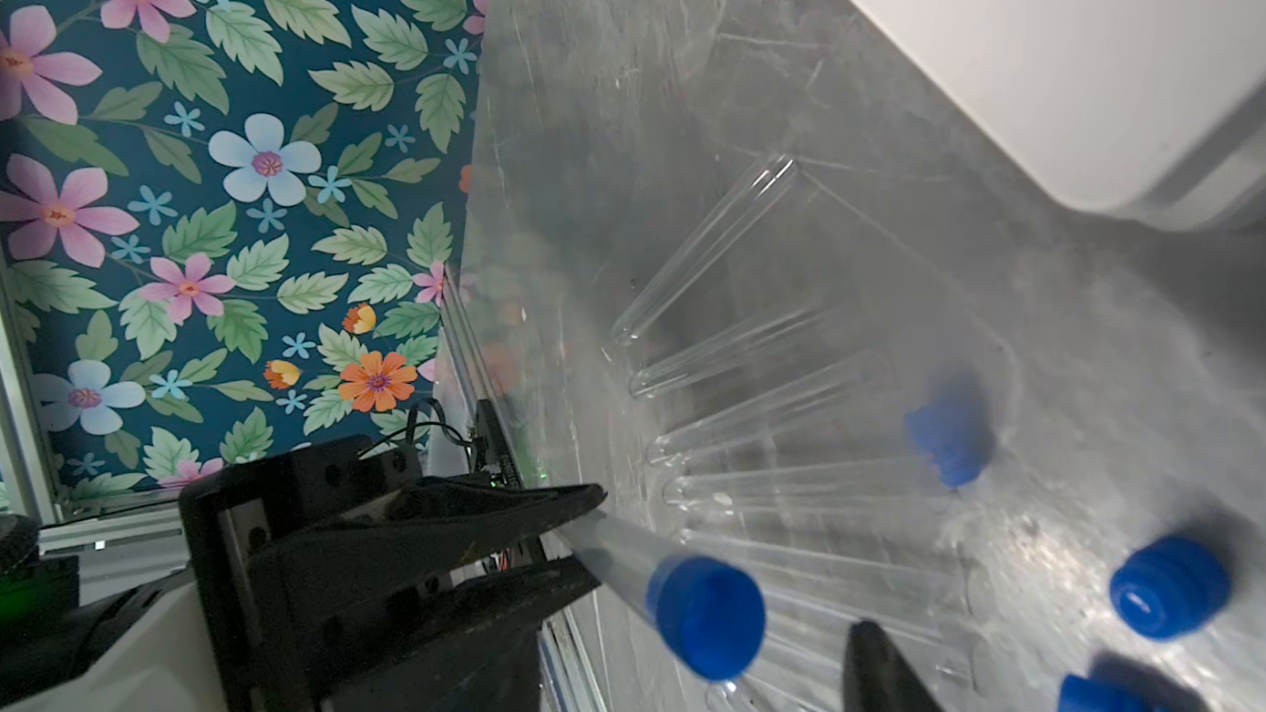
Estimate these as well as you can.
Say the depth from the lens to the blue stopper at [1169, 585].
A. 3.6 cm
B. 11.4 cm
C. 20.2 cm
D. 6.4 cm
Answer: B
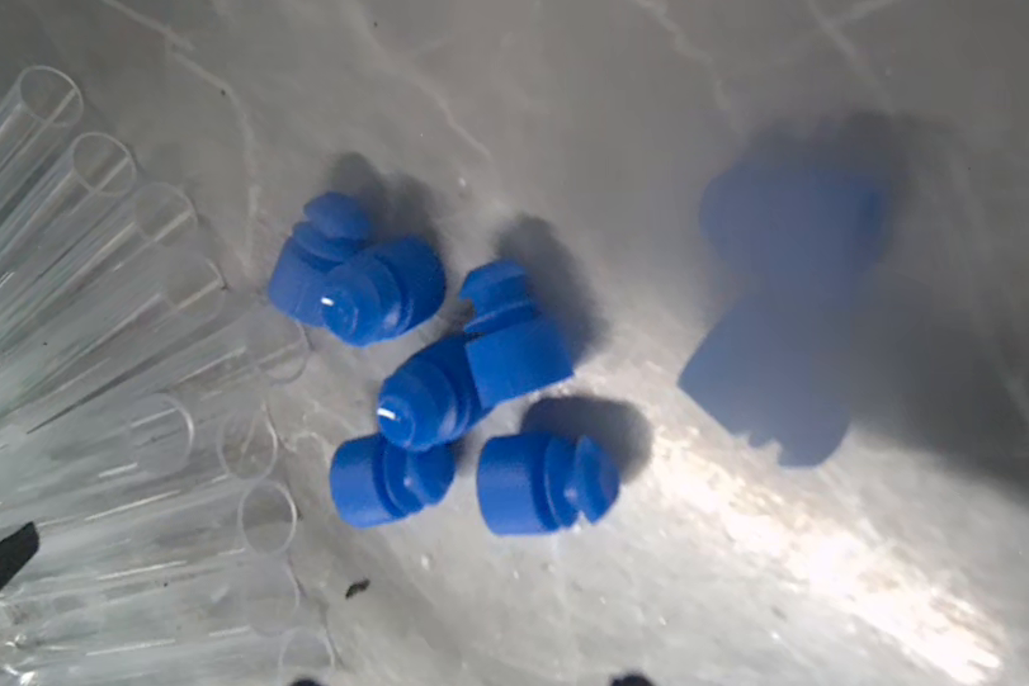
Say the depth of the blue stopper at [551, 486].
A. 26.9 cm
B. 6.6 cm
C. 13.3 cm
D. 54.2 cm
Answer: C
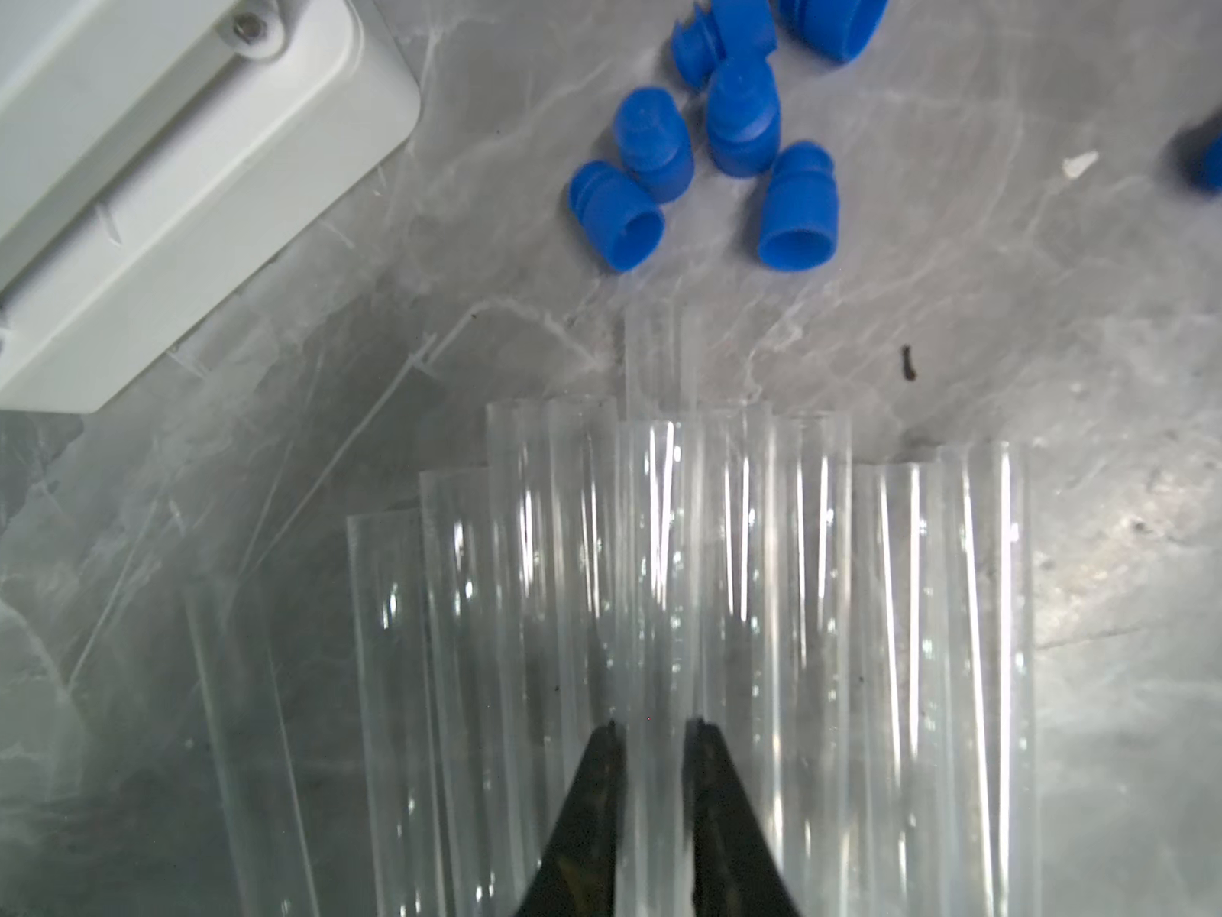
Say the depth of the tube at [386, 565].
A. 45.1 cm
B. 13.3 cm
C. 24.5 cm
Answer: B
